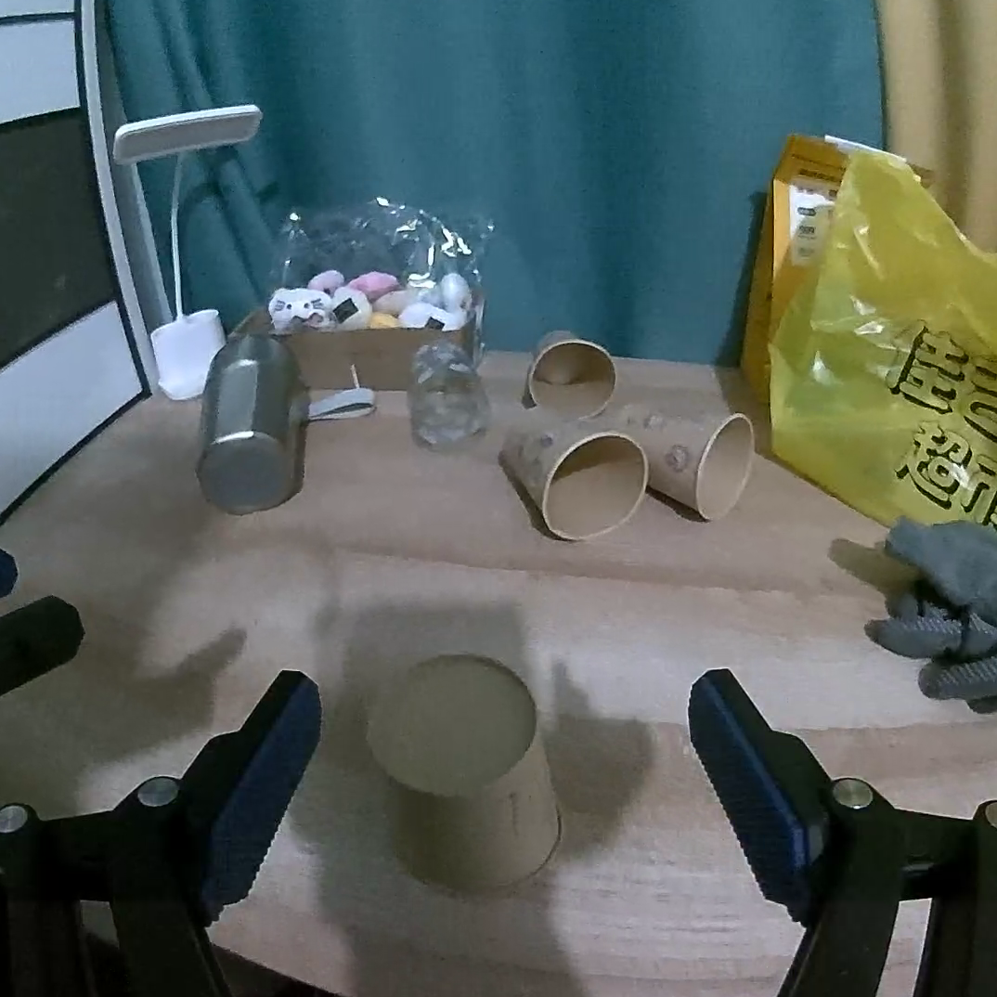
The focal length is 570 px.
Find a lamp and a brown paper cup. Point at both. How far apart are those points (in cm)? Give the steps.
Lamp: pixel (189, 339), depth ≈ 56.8 cm
Brown paper cup: pixel (582, 477), depth ≈ 37.4 cm
Difference across the image ≈ 45.5 cm
Depth difference = 56.8 - 37.4 = 19.4 cm
Distance = sqrt(difference across the image^2 + depth difference^2) = sqrt(45.5^2 + 19.4^2) = 49.5 cm
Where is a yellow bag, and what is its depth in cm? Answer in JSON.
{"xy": [942, 381], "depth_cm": 31.2}
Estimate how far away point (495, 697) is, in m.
0.18
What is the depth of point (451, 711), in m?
0.17
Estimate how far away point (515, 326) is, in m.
0.62
